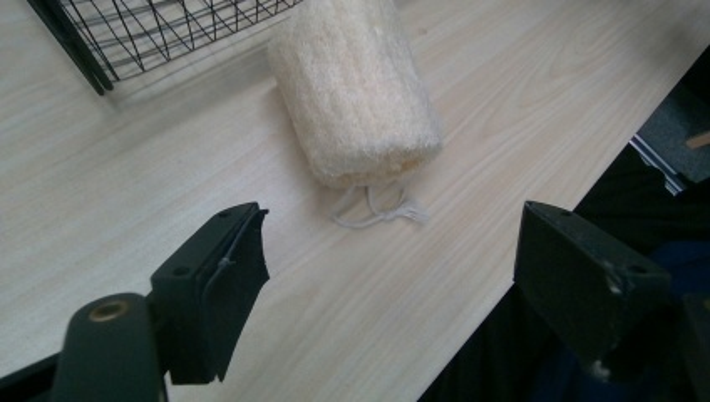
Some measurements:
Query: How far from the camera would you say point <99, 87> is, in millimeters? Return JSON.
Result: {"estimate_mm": 165}
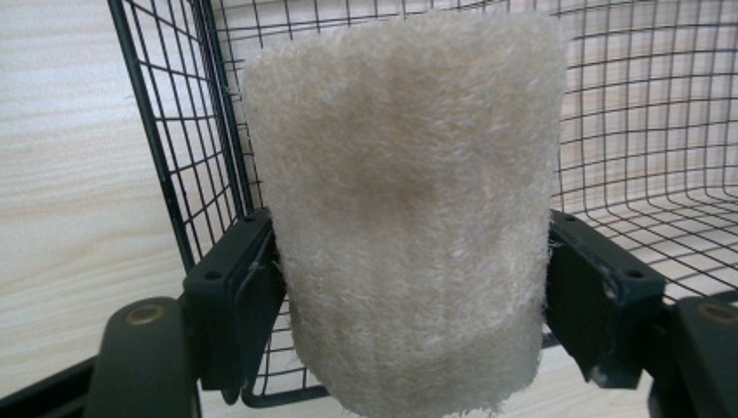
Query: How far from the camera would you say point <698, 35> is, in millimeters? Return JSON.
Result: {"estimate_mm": 198}
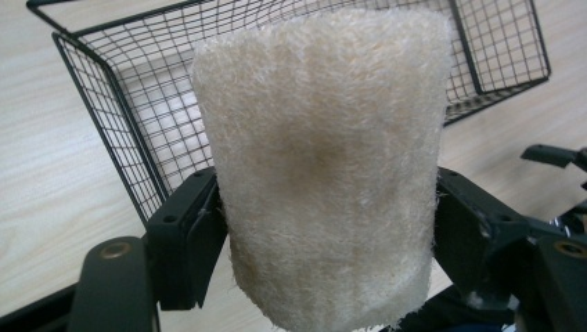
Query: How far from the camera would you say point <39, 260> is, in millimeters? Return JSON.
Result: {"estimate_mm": 245}
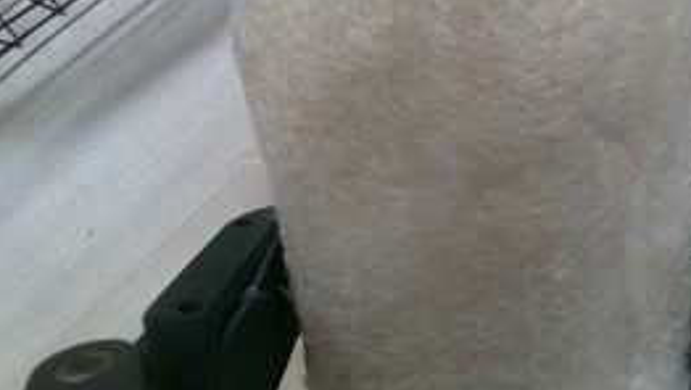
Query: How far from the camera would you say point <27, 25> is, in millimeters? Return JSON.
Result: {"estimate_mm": 165}
